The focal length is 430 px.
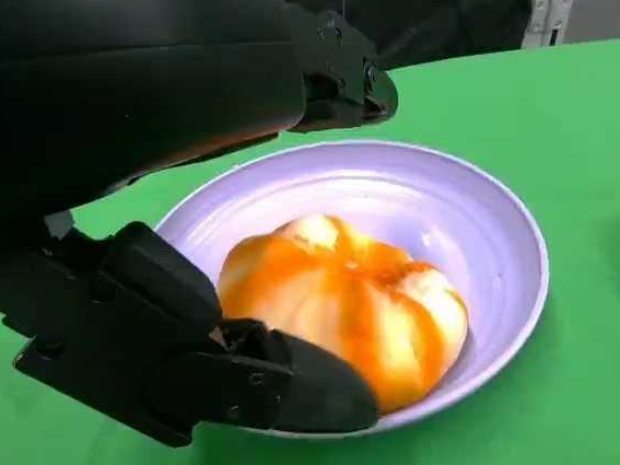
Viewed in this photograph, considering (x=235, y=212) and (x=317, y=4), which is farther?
(x=317, y=4)

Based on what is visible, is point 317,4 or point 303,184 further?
point 317,4

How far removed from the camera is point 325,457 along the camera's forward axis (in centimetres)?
16.9

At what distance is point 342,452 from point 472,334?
3.12 inches

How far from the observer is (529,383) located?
0.611 feet

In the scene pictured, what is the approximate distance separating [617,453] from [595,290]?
9.0 centimetres

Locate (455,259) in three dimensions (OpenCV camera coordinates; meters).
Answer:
(0.081, 0.015, 0.238)

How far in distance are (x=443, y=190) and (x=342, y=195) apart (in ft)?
0.215

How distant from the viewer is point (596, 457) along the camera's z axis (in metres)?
0.160

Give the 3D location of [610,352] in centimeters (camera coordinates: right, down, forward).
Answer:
(13.9, 5.6, 19.4)

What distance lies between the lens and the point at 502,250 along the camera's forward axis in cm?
22.3

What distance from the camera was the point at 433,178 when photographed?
0.900 feet

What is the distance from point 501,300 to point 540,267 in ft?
0.078

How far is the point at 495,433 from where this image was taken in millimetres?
171

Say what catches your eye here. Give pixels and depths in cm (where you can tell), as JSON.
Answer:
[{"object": "orange-and-white striped bread", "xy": [352, 303]}, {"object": "pale lavender plate", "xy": [505, 228], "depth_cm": 22.8}]

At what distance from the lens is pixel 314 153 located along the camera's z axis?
0.302 m

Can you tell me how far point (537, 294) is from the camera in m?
0.183
